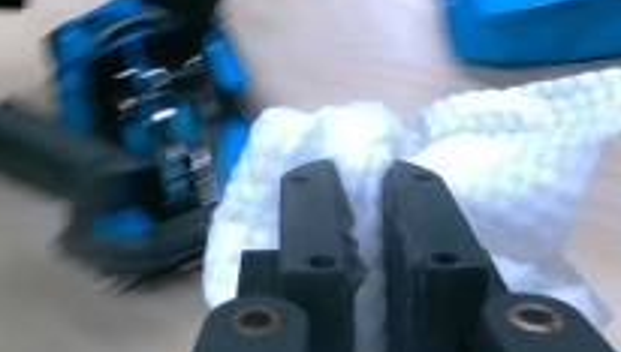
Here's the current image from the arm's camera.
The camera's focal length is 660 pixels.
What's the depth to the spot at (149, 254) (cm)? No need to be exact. 16 cm.
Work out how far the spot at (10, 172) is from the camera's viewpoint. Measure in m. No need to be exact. 0.16 m.
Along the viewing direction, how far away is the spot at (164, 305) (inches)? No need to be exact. 7 in.
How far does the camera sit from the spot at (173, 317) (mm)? 186 mm.
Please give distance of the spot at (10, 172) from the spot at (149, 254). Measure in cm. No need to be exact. 4 cm.
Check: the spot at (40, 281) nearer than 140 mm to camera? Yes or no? No.
